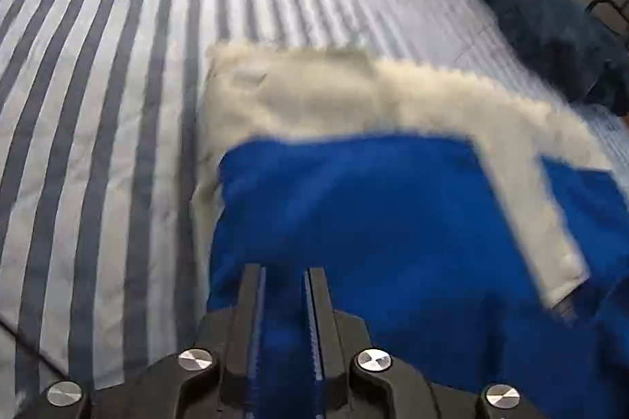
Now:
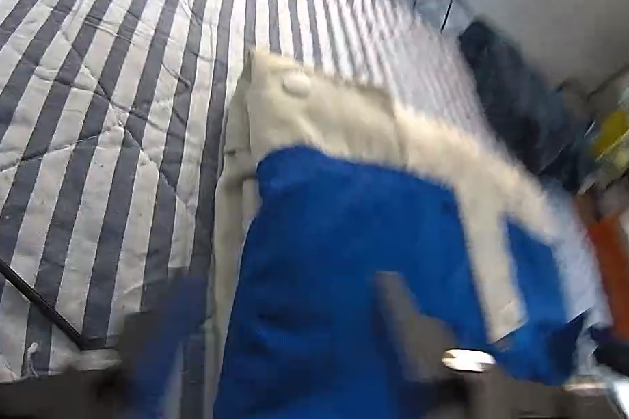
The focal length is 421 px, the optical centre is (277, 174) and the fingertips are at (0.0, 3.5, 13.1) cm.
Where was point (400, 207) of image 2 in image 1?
[400, 175]
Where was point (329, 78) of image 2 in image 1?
[297, 54]
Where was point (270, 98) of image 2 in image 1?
[219, 96]
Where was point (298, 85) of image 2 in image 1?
[250, 73]
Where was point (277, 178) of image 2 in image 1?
[239, 178]
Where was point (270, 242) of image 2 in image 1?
[236, 248]
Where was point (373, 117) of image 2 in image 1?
[348, 85]
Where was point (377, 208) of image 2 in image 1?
[368, 182]
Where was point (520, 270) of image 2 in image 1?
[569, 213]
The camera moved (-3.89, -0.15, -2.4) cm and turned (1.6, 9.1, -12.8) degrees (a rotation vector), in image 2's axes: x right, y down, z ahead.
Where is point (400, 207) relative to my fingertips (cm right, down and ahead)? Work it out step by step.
In image 1: (400, 175)
Lens distortion: small
With the camera's turn undone = (400, 175) rotated by (-1.6, -9.1, 12.8) degrees = (326, 206)
Disparity in x = 326 − 400 = -74 px
Pixels from centre = 326 − 277 = 49 px
Depth = (focal length × move right − pixels from centre × move ahead) ÷ disparity = (421 × (-3.89) − 49 × (-2.4)) ÷ (-74) = (-1637.69 − (-117.6)) ÷ (-74) = -1520.09 ÷ (-74) = 20.5 cm
Right of the camera = (x − centre x) × depth ÷ focal length = (400 − 277) × 20.5 ÷ 421 = 6.0 cm
Down from the camera = (y − centre y) × depth ÷ focal length = (207 − 174) × 20.5 ÷ 421 = 1.6 cm
From the fingertips = (right, down, depth) − fingertips = (6.0, 1.6, 20.5) − (0.0, 3.5, 13.1) = (6.0, -1.9, 7.4) cm
Would closing now pinch that exact spot? no
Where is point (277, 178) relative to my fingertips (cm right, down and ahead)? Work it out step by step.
In image 1: (239, 178)
Lens distortion: small
With the camera's turn undone = (239, 178) rotated by (-1.6, -9.1, 12.8) degrees = (169, 174)
Disparity in x = 169 − 277 = -108 px
Pixels from centre = 169 − 277 = -108 px
Depth = (focal length × move right − pixels from centre × move ahead) ÷ disparity = (421 × (-3.89) − (-108) × (-2.4)) ÷ (-108) = (-1637.69 − 259.2) ÷ (-108) = -1896.89 ÷ (-108) = 17.6 cm
Right of the camera = (x − centre x) × depth ÷ focal length = (277 − 277) × 17.6 ÷ 421 = 0.0 cm
Down from the camera = (y − centre y) × depth ÷ focal length = (178 − 174) × 17.6 ÷ 421 = 0.2 cm
From the fingertips = (right, down, depth) − fingertips = (0.0, 0.2, 17.6) − (0.0, 3.5, 13.1) = (0.0, -3.3, 4.5) cm
Would closing now pinch that exact spot? no
